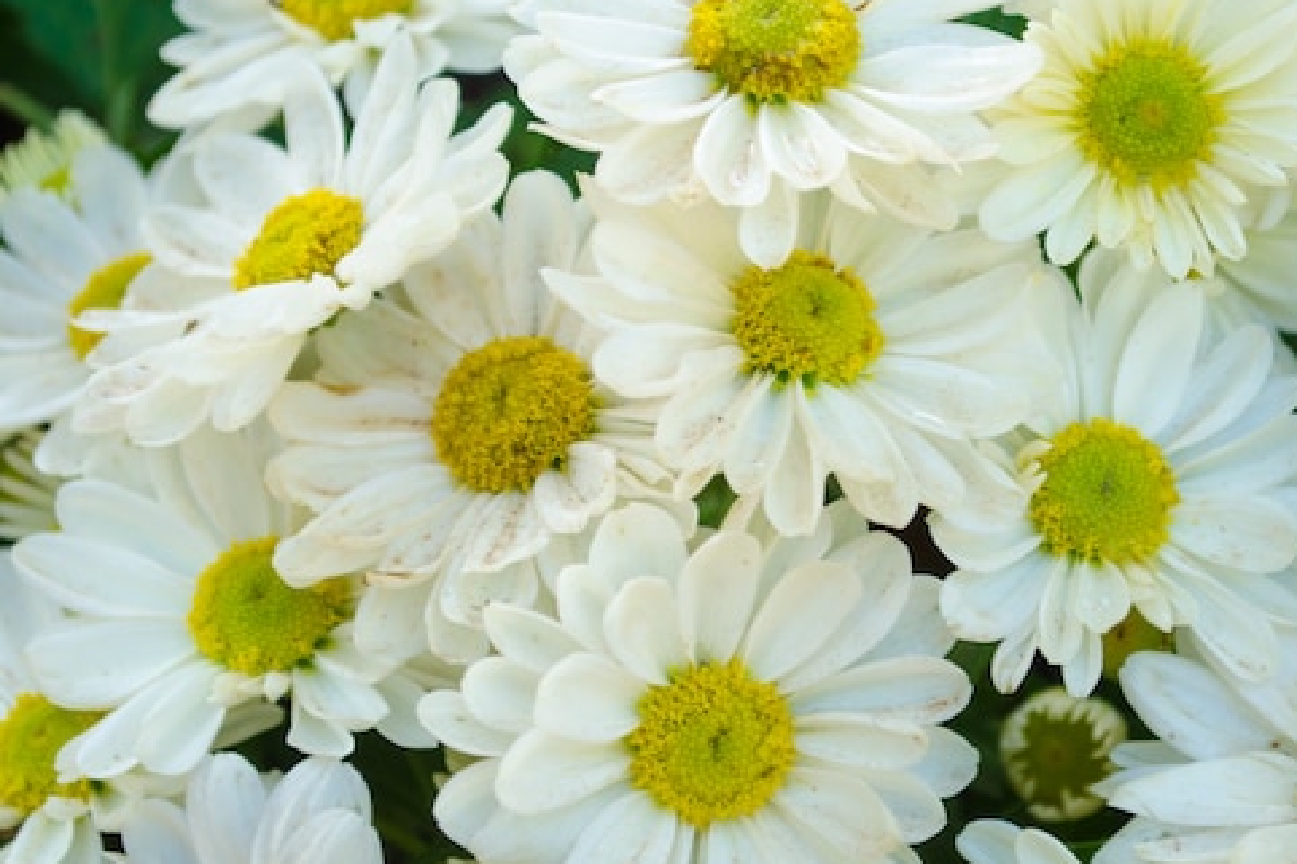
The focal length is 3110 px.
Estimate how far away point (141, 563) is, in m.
0.331
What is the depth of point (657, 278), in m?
0.302
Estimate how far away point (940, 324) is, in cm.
31.1
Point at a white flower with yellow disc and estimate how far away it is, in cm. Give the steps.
Location: (458, 432)
Edge pixels: (367, 641), (566, 189)
Apparent span = √((566 - 367)² + (641 - 189)²) = 494 px
True span ≈ 5.1 cm
Distance = focal length × true span / apparent span = 3110 × 5.1 / 494 = 32.1 cm
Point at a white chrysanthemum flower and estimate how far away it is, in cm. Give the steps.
Location: (819, 351)
Edge pixels: (550, 286), (1050, 383)
Apparent span = √((1050 - 550)² + (383 - 286)²) = 509 px
True span ≈ 5.0 cm
Distance = focal length × true span / apparent span = 3110 × 5.0 / 509 = 30.6 cm
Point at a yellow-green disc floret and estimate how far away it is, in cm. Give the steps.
Location: (773, 36)
Edge pixels: (690, 20), (859, 49)
Apparent span = √((859 - 690)² + (49 - 20)²) = 171 px
True span ≈ 1.7 cm
Distance = focal length × true span / apparent span = 3110 × 1.7 / 171 = 30.9 cm
